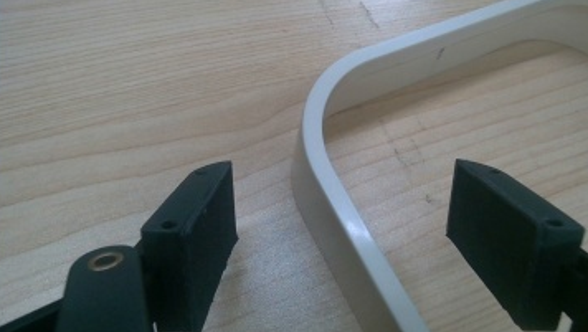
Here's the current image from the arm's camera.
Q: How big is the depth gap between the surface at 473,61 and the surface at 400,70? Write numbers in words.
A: two centimetres
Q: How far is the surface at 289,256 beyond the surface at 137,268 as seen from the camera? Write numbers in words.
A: six centimetres
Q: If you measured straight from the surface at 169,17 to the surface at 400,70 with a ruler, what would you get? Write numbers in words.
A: eleven centimetres
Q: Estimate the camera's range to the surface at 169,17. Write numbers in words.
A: seventeen centimetres
